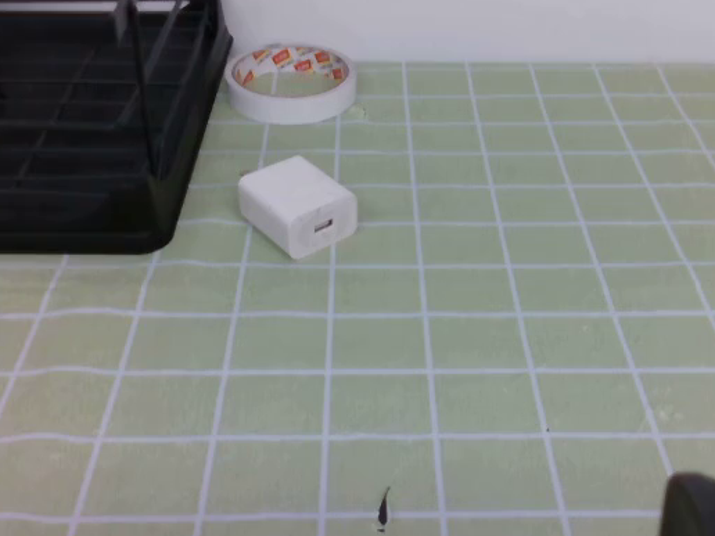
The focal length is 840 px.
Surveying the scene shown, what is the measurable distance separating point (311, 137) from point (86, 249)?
173mm

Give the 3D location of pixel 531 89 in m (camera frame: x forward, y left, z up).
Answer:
(0.627, -0.129, 0.132)

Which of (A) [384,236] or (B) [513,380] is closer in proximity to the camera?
(B) [513,380]

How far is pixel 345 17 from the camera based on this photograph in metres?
0.657

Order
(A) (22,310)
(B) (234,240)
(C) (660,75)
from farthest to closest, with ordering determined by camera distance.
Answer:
(C) (660,75) → (B) (234,240) → (A) (22,310)

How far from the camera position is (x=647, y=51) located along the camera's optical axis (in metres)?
0.665

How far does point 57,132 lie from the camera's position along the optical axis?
50.7cm

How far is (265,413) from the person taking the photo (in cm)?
37.6

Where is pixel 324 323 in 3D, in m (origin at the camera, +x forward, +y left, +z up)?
(0.423, 0.016, -0.028)

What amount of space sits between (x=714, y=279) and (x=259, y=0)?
39.5 cm

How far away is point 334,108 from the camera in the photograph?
0.594 m

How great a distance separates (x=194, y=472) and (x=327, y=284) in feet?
0.440

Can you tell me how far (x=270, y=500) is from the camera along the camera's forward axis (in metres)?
0.339

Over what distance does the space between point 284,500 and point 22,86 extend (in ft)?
1.296

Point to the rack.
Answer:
(71, 126)

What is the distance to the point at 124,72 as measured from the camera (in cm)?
61.7

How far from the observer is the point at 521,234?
0.484 meters
